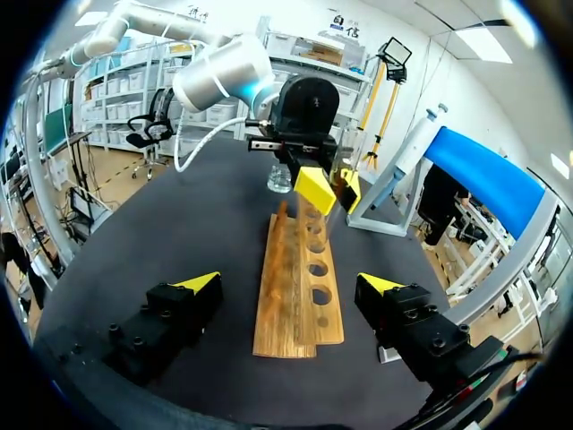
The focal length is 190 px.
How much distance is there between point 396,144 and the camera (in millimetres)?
2154

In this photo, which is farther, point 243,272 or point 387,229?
point 387,229

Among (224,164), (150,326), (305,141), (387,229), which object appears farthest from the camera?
(224,164)

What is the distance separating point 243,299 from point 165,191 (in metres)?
0.30

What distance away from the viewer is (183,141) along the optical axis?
1.80 meters

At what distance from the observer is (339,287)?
0.26 meters

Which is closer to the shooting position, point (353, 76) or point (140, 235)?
point (140, 235)

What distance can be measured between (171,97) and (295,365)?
81.89 inches

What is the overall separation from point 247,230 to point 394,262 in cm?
28.8

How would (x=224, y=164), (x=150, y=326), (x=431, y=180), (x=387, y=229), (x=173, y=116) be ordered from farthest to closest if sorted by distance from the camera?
(x=173, y=116)
(x=431, y=180)
(x=224, y=164)
(x=387, y=229)
(x=150, y=326)

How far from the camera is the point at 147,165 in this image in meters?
1.74

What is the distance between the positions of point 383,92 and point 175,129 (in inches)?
104.77

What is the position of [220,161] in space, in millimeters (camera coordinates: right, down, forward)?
(-204, -140, 519)

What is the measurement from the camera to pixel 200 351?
0.14 metres

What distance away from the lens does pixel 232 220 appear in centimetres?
32.8

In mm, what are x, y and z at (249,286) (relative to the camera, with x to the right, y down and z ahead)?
(-54, 101, 231)

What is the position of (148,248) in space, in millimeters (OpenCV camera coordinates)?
(-219, 61, 227)

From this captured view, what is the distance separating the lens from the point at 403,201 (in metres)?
2.19

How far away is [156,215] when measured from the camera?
0.29m

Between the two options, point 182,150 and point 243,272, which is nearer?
point 243,272

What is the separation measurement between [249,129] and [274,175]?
5.268 feet

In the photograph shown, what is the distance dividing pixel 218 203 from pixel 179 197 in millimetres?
88

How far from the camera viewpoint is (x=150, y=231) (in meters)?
0.25
